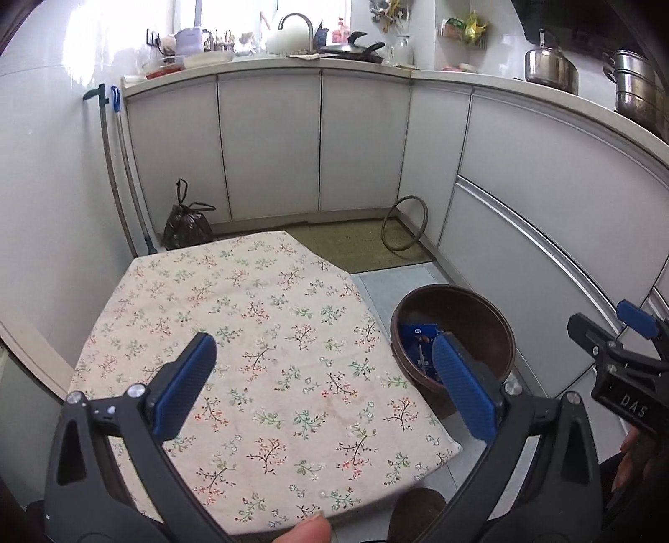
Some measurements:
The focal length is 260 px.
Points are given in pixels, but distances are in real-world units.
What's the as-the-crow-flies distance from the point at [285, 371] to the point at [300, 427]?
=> That's roughly 3.9 inches.
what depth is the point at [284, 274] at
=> That's 22.5 inches.
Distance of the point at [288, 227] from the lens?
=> I'd say 47.8 inches.
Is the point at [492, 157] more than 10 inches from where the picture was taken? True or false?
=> true
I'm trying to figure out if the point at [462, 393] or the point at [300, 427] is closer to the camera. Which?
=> The point at [462, 393].
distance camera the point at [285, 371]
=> 15.0 inches.
